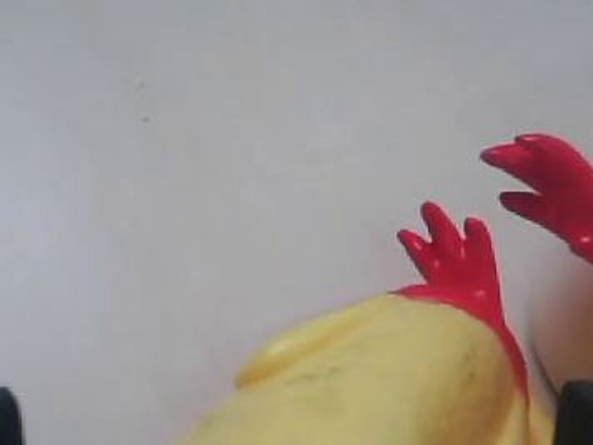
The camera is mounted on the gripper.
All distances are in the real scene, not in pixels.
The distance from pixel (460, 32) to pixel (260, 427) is 25.7 centimetres.
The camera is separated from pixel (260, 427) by 15.0 centimetres.
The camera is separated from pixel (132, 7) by 31.3 centimetres.
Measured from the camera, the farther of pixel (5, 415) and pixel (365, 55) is pixel (365, 55).
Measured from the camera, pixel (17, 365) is 21.6 centimetres away.
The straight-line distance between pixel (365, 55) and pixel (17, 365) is 18.9 centimetres.
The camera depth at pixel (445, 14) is 36.8 centimetres.
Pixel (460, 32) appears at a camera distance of 36.3 centimetres.
